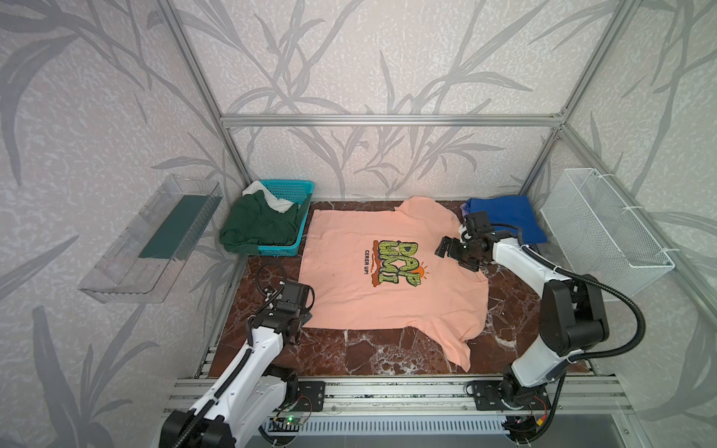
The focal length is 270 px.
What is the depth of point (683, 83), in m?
0.618
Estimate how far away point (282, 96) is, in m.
0.925
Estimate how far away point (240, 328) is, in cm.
88.0
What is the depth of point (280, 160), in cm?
112.5
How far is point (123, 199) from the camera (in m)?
0.622
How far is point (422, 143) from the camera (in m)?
1.078
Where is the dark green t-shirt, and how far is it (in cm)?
(248, 223), 105.8 cm
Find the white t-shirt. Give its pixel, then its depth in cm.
(281, 205), 121.0 cm
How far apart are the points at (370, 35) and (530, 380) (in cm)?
98.6
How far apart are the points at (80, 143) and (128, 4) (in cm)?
37.2
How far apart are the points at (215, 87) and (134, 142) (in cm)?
35.1
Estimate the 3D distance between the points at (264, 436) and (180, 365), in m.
0.339
